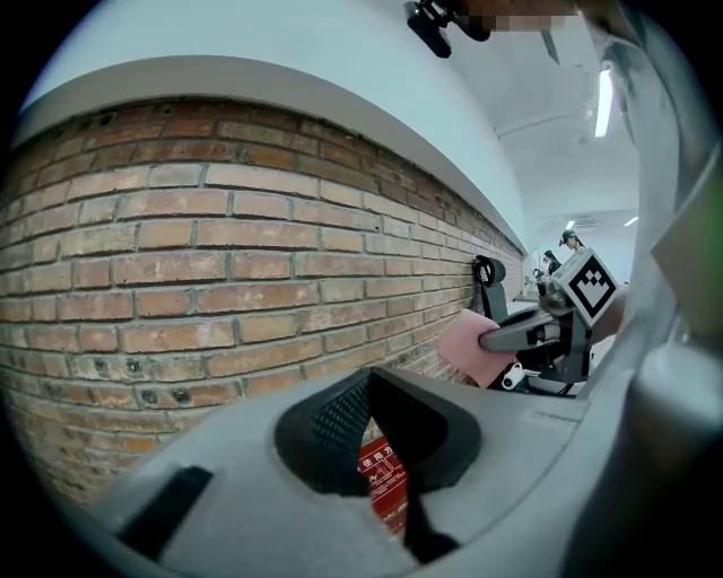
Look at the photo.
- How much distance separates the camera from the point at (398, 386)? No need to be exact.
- The point at (398, 386) sits about 8 cm away.
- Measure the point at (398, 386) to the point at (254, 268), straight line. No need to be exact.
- Roughly 31 cm.
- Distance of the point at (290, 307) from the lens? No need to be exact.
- 33 cm.
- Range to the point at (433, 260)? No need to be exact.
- 61 cm or so.
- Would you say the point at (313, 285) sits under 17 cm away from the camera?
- No.
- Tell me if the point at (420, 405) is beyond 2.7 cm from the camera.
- Yes.
